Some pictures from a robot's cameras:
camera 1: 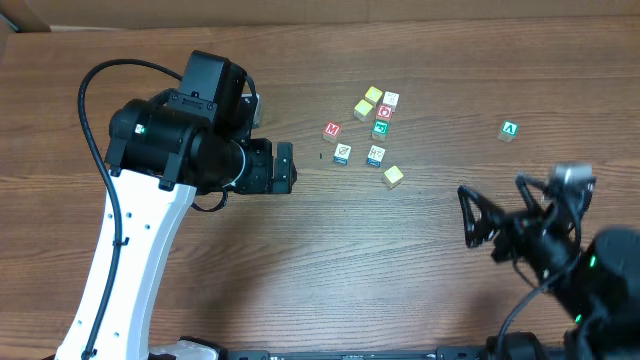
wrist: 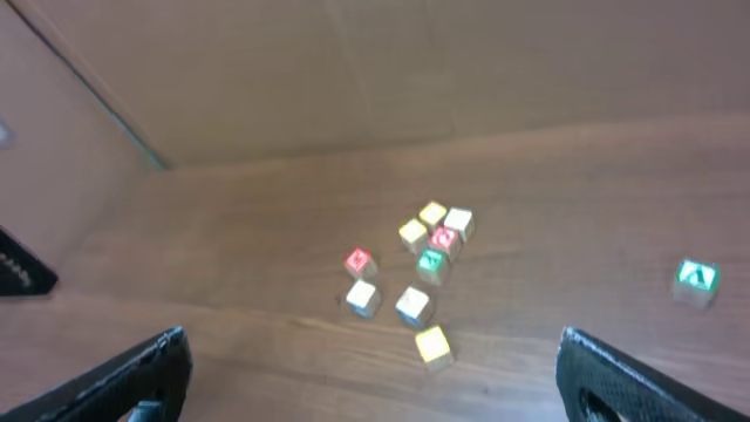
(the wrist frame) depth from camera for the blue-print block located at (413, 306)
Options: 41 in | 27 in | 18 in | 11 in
18 in
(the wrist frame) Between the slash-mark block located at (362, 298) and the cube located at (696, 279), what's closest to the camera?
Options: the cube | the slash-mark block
the cube
